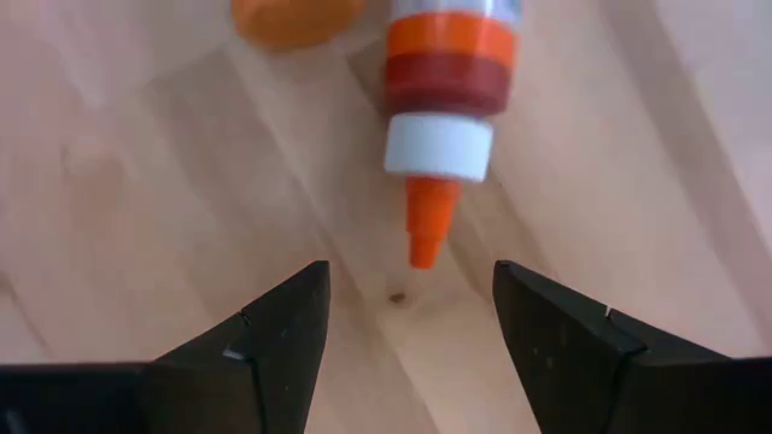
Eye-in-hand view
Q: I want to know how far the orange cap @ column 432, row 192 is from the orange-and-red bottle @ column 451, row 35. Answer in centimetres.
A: 3.9 cm
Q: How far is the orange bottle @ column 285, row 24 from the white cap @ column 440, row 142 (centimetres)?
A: 5.2 cm
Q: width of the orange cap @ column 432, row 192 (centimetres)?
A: 1.2 cm
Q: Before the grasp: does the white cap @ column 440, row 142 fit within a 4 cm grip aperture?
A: yep
